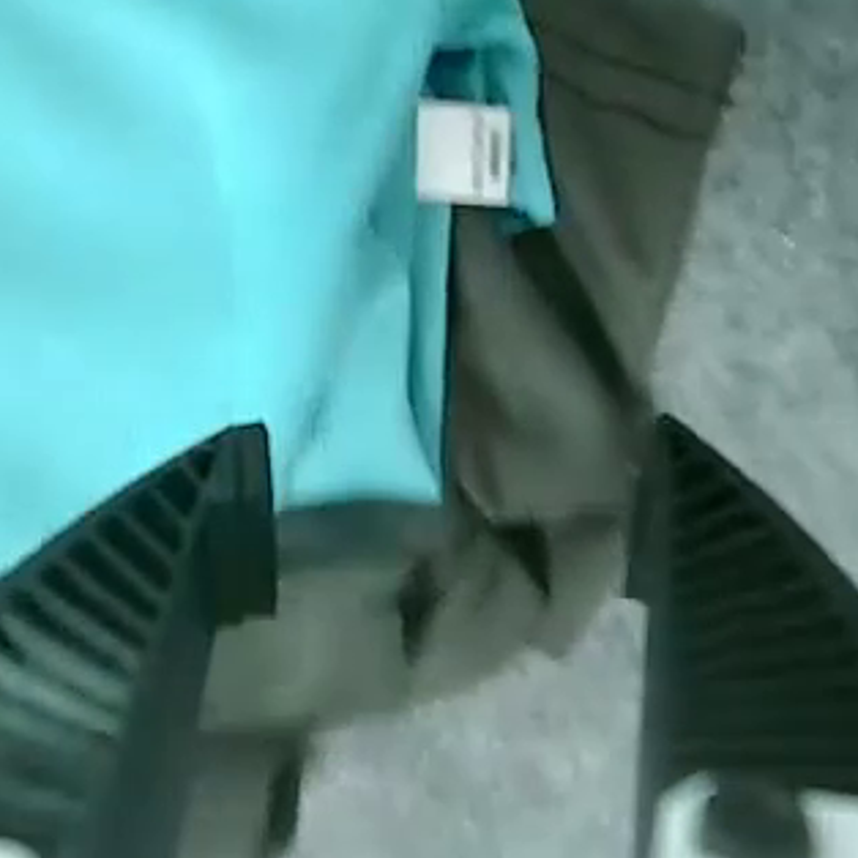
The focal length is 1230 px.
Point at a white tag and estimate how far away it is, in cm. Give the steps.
Position in the image: (465, 137)
Endpoints: (462, 202), (467, 104)
Span in pixels = √((467 − 462)² + (202 − 104)²) = 98 px
Physical span ≈ 1.3 cm
Distance from the camera = focal length × physical span ÷ span in pixels = 1230 × 1.3 ÷ 98 = 16.3 cm
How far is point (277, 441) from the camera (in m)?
0.149
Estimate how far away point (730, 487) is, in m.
0.116
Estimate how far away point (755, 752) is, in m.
0.084
